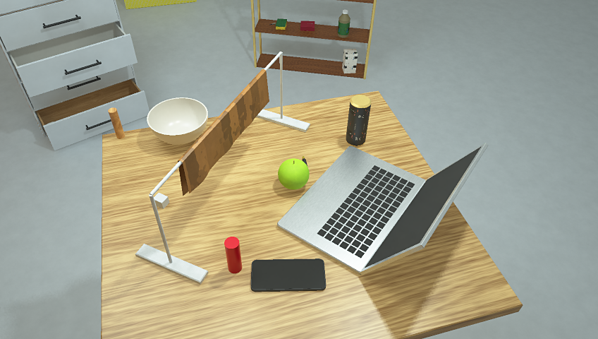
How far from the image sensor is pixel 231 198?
1.131 meters

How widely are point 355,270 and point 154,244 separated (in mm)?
434

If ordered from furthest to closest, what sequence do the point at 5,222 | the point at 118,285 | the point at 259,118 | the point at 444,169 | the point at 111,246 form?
the point at 5,222 → the point at 259,118 → the point at 444,169 → the point at 111,246 → the point at 118,285

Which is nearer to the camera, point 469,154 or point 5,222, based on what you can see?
point 469,154

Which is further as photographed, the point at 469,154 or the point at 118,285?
the point at 469,154

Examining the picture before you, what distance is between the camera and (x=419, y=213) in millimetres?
977

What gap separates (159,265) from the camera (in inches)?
38.93

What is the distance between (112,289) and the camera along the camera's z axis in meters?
0.956

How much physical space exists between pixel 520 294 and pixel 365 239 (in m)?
1.182

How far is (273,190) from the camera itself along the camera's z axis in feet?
3.783

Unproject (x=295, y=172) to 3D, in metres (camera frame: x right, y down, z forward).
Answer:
(-0.009, 0.007, 1.108)

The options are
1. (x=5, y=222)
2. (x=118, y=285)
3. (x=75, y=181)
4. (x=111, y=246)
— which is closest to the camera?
(x=118, y=285)

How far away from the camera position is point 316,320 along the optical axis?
0.916 metres

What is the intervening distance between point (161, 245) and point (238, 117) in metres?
0.324

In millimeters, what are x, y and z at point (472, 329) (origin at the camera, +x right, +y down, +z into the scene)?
(651, 598, 1792)

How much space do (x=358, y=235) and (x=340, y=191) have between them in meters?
0.133

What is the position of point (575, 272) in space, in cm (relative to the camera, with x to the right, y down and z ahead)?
(114.0, 42.7, 197.6)

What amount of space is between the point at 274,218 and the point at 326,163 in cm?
22.2

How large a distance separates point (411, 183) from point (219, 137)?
477mm

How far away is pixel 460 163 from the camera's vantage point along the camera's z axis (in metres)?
1.037

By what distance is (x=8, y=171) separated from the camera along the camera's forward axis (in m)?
2.325

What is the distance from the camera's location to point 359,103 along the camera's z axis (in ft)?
3.878

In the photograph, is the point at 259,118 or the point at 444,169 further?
the point at 259,118
